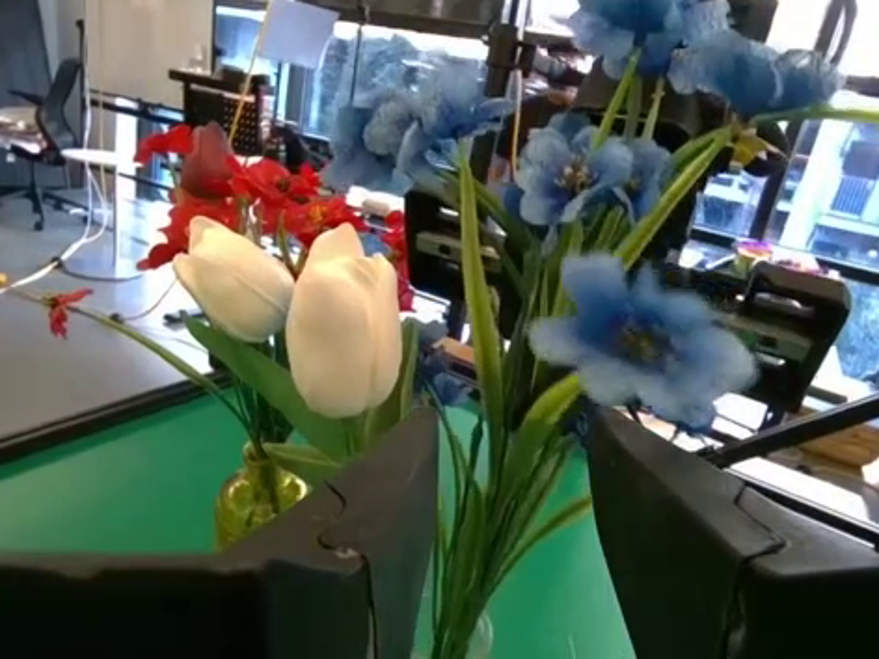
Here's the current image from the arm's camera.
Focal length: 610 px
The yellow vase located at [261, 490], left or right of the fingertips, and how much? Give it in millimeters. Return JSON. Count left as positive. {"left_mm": 145}
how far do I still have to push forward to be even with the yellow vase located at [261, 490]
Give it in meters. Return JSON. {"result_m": 0.242}
